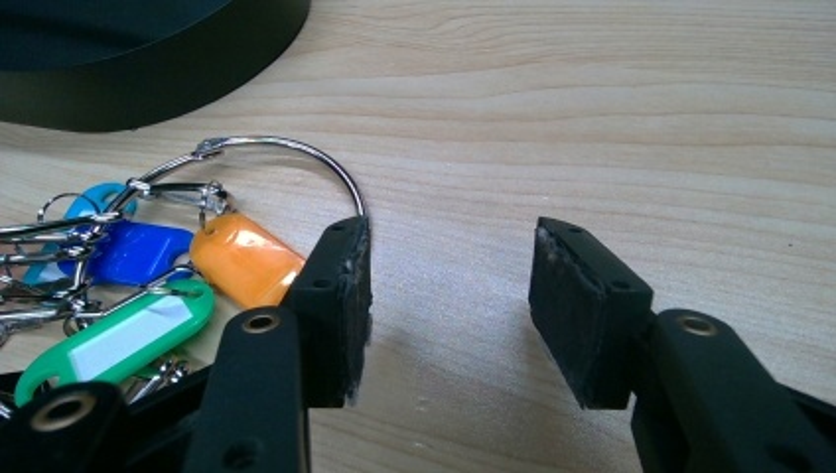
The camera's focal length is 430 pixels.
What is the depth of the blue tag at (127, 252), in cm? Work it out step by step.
Actual size ≈ 2.5 cm
Edges: (95, 251), (177, 256)
Size in pixels = √((177 − 95)² + (256 − 251)²) = 82 px
Depth = focal length × actual size / size in pixels = 430 × 2.5 / 82 = 13.1 cm
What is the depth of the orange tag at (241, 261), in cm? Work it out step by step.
Actual size ≈ 2.1 cm
Edges: (221, 289), (265, 230)
Size in pixels = √((265 − 221)² + (289 − 230)²) = 74 px
Depth = focal length × actual size / size in pixels = 430 × 2.1 / 74 = 12.2 cm
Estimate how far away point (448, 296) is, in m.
0.12
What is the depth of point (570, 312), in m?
0.08
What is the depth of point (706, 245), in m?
0.12
